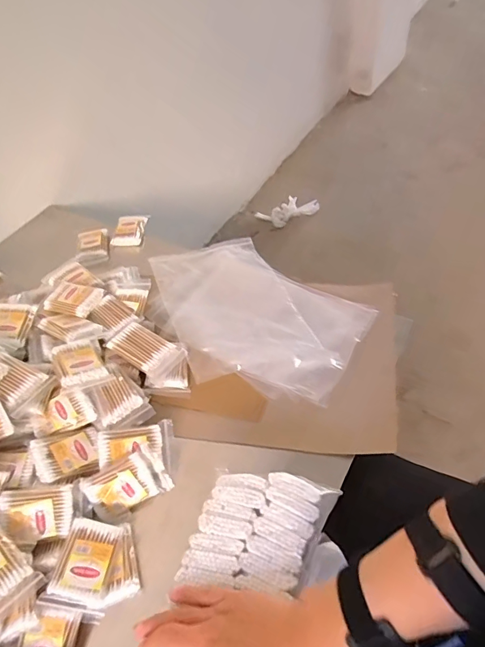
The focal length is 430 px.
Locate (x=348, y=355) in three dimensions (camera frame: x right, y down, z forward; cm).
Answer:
(15.2, 4.7, 61.1)

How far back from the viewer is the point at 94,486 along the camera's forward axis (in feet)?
1.64

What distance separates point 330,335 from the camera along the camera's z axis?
2.098 feet

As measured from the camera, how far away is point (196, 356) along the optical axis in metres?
0.63

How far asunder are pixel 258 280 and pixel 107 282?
25.2 cm

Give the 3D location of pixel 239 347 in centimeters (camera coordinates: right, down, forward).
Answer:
(-0.4, 3.6, 63.8)

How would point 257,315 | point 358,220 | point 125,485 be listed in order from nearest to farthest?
point 125,485
point 257,315
point 358,220

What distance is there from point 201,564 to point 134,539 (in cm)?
13.7

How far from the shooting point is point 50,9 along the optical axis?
167.2cm

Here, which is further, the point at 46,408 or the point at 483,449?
the point at 483,449

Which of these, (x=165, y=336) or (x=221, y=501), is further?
(x=165, y=336)

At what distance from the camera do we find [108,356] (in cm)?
62.2

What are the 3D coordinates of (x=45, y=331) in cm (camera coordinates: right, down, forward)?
(-28.3, 1.4, 63.7)

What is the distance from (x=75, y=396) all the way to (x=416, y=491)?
16.82 inches

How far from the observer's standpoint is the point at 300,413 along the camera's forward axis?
21.91 inches

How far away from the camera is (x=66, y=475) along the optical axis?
501 millimetres

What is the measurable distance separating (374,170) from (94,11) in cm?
122.2

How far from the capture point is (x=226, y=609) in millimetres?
349

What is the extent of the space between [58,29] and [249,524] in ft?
6.39

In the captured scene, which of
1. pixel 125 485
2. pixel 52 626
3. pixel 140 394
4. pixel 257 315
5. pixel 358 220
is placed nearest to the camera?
pixel 52 626

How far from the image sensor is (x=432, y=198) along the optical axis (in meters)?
1.75

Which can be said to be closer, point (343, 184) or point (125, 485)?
point (125, 485)

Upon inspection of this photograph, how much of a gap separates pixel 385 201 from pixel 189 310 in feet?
4.25
